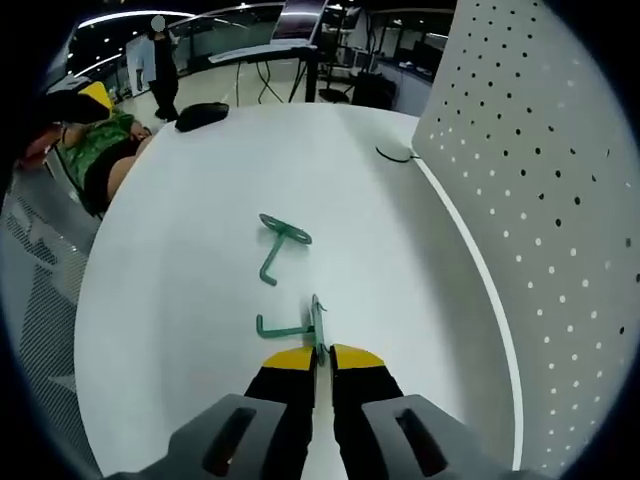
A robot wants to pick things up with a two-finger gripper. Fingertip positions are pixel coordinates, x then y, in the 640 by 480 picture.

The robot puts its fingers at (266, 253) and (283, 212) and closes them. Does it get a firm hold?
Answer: Yes

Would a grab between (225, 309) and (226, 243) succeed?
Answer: No

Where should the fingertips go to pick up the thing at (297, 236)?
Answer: [[282, 211], [288, 265]]

